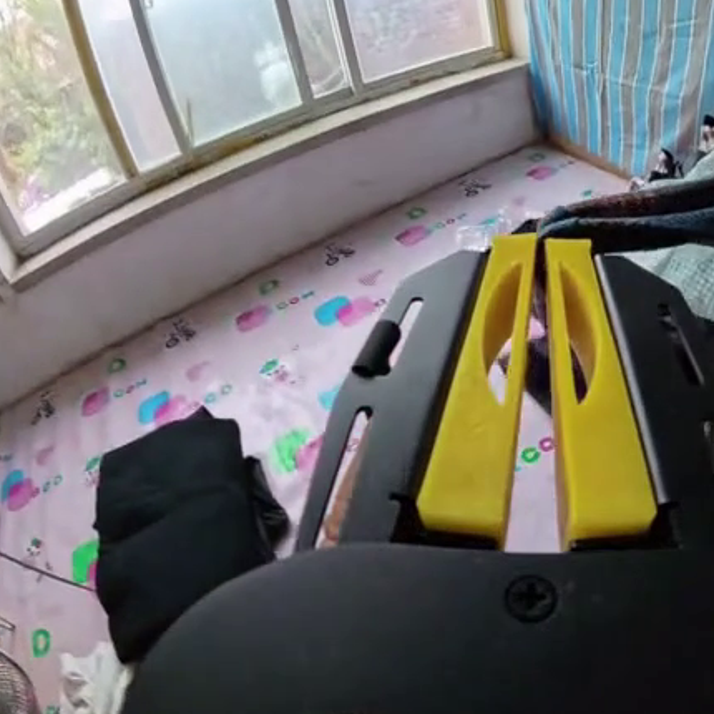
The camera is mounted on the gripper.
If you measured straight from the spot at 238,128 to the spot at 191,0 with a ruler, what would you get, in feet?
1.7 feet or so.
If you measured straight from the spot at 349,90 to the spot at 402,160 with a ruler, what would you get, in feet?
1.2 feet or so.
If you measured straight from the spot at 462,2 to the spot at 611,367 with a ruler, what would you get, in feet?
7.3 feet or so.
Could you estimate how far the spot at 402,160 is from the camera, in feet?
Close to 6.0 feet.
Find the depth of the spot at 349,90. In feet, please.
5.8 feet.
